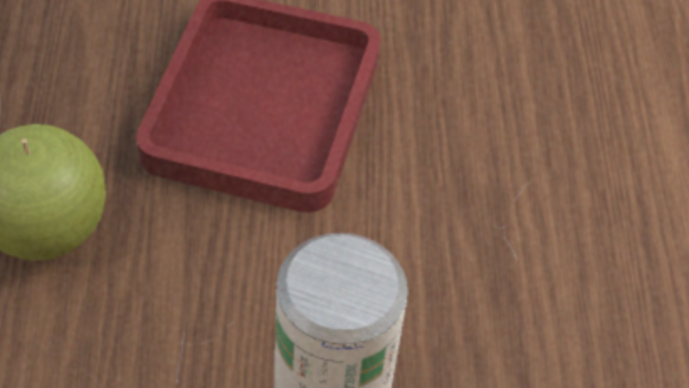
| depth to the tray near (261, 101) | 73.4 cm |
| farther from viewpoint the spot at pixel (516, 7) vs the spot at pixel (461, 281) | the spot at pixel (516, 7) |
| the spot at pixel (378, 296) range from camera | 50.5 cm |
